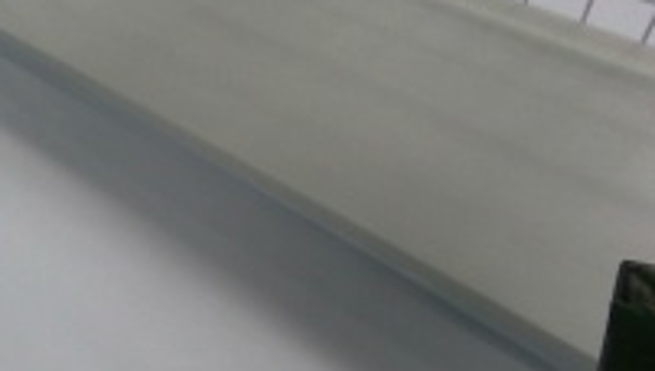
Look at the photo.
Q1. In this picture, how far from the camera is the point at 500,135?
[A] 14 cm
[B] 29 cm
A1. [B] 29 cm

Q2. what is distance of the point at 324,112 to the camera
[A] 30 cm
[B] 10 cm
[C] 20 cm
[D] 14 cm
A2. [A] 30 cm

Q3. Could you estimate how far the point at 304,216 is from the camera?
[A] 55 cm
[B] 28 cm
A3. [B] 28 cm

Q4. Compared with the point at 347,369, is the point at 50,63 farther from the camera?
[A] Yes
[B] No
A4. [A] Yes

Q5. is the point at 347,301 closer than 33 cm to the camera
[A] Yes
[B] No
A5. [A] Yes

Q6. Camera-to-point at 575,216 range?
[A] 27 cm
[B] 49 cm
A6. [A] 27 cm

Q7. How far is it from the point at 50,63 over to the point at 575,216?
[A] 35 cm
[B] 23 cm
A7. [B] 23 cm

